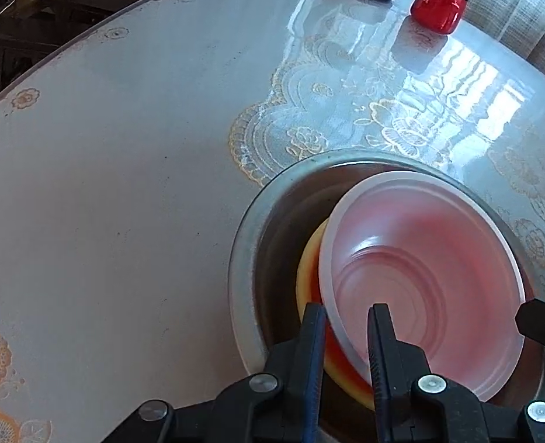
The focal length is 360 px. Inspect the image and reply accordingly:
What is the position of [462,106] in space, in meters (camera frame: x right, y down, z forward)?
(0.231, -0.146, 0.383)

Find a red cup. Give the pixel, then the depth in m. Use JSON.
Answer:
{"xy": [437, 4], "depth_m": 0.485}

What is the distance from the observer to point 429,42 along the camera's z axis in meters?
0.487

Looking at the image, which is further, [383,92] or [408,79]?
[408,79]

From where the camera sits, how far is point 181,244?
197mm

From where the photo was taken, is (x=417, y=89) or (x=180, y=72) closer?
(x=180, y=72)

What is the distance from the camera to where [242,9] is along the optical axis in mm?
385

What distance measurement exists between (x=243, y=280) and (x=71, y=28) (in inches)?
52.62

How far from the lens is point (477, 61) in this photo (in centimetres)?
51.3

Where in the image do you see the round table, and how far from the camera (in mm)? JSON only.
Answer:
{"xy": [84, 161], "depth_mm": 212}

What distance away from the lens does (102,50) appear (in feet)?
0.926

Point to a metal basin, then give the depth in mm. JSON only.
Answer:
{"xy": [245, 254], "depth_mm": 141}

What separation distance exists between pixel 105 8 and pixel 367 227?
1262mm

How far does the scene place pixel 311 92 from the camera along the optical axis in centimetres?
30.9

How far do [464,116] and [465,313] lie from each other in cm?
29.2

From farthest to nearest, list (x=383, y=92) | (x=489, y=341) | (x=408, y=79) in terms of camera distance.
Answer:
(x=408, y=79) → (x=383, y=92) → (x=489, y=341)

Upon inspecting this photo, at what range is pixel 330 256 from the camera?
0.139 m

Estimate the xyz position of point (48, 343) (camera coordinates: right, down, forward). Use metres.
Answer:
(-0.116, 0.059, 0.148)

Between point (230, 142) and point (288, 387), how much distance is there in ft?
0.645

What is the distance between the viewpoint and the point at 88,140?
0.730 feet
